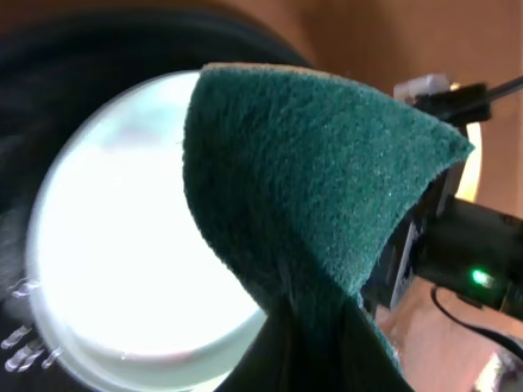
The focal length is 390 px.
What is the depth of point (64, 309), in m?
0.196
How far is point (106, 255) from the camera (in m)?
0.209
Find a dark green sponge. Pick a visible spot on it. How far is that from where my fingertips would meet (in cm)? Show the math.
Where the fingertips would meet: pixel (311, 315), depth ≈ 9.5 cm
Dark green sponge: pixel (314, 156), depth ≈ 8.9 cm
Ahead = object depth − fingertip depth = 8.9 − 9.5 = -0.6 cm
Right of the fingertips ≈ 0.1 cm
Down from the fingertips ≈ -3.9 cm
Distance = √(ahead² + right² + down²) = √((-0.6)² + 0.1² + (-3.9)²) = 3.9 cm
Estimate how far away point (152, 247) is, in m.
0.227
